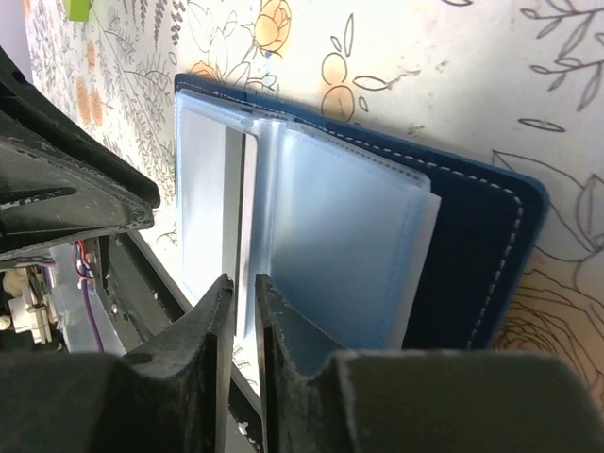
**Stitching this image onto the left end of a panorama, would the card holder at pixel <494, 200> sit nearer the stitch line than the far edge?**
Yes

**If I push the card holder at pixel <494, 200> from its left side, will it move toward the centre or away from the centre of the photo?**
Away from the centre

